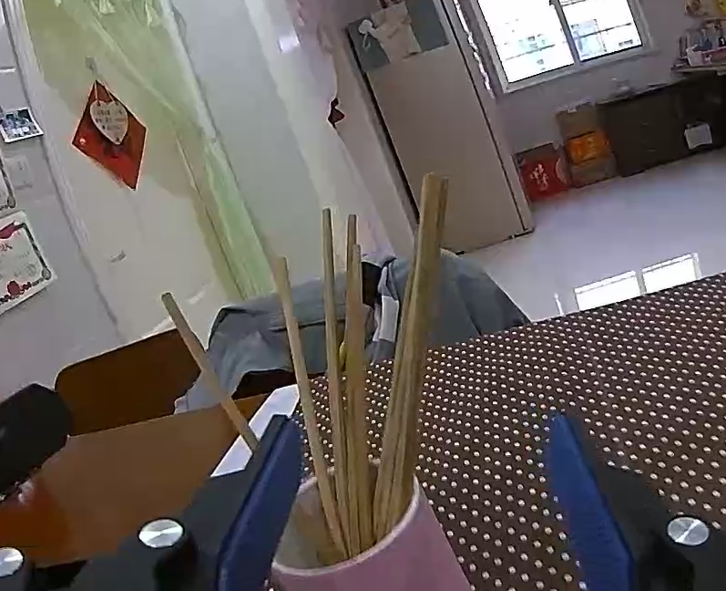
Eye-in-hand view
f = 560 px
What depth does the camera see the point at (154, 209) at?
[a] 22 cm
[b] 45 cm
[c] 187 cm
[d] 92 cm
[c]
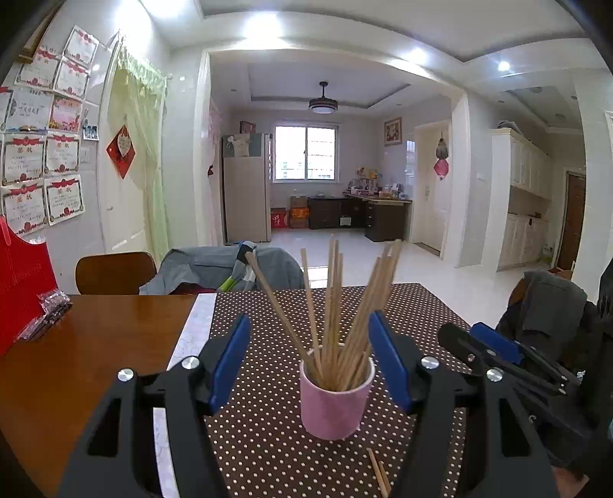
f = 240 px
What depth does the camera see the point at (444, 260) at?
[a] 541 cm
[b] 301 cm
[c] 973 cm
[b]
